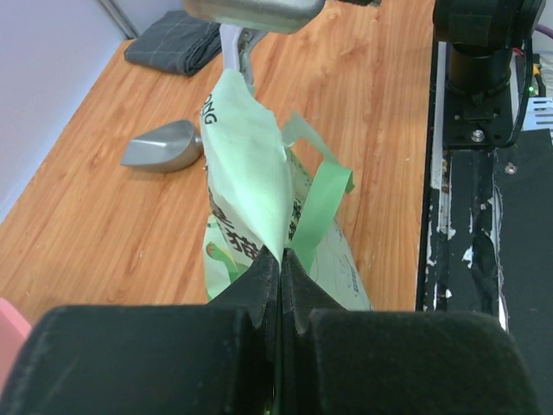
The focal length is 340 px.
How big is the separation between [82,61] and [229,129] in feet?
2.596

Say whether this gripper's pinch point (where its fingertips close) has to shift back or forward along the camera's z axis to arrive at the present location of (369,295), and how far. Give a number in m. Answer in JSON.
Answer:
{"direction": "forward", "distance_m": 0.186}

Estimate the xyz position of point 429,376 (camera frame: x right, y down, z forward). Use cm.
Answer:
(1.3, 1.5, 3.1)

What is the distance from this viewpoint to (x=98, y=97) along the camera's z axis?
72.3 cm

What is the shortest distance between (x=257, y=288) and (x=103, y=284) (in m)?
0.442

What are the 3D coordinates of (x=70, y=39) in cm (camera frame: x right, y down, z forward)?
(-46.1, -37.3, 72.6)

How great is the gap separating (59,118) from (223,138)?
28.91 inches

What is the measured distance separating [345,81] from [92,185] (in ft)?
1.478

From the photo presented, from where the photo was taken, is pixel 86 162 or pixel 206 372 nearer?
pixel 206 372

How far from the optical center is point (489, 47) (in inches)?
12.75

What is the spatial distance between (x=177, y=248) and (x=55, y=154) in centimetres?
41.3

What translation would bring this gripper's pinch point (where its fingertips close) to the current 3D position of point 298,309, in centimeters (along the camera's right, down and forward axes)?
(0.5, 0.5, -7.0)

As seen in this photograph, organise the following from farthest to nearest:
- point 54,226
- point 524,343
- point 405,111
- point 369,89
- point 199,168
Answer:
1. point 54,226
2. point 199,168
3. point 369,89
4. point 405,111
5. point 524,343

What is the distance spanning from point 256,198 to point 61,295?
465 mm

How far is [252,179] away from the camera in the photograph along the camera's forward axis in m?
0.145

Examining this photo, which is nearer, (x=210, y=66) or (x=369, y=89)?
(x=369, y=89)

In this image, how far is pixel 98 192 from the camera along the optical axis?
1.839 ft

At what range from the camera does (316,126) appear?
0.470 metres

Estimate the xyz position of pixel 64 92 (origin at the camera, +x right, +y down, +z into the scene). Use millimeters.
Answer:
(-470, -254, 720)

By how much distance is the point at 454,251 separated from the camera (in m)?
0.329

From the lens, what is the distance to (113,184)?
557 mm

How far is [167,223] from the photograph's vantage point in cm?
47.4

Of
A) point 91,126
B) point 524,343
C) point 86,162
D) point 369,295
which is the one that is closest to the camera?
point 524,343

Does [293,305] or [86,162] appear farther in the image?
[86,162]

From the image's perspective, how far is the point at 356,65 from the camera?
1.659 feet

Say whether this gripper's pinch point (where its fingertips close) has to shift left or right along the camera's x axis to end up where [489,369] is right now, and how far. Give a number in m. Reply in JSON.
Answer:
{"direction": "right", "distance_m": 0.020}

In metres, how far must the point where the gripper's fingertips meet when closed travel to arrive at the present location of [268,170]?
0.037
